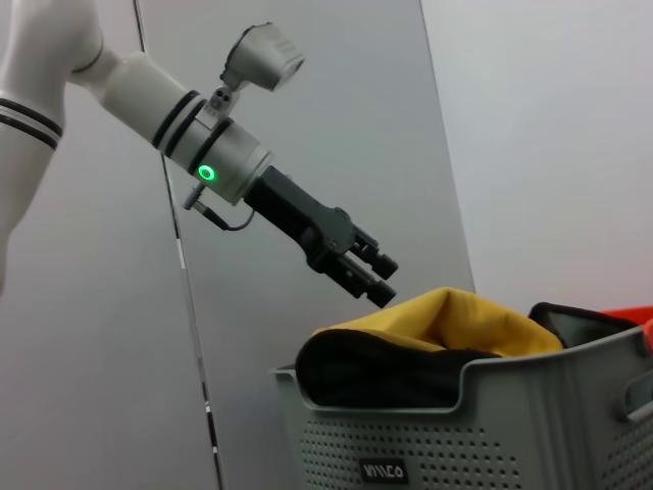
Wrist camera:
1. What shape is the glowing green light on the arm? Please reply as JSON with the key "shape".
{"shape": "ring"}
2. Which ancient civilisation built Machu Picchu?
The Inca
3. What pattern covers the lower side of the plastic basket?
Rows of small round holes
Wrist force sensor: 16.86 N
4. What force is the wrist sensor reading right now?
The wrist force sensor reads 16.86 N.
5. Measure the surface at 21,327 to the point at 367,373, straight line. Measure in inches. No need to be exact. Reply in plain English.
Around 17 inches.
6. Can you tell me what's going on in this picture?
A white robot arm with a black gripper reaches over a grey plastic basket holding yellow, black and red items, in front of pale panels.
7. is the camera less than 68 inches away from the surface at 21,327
Yes.
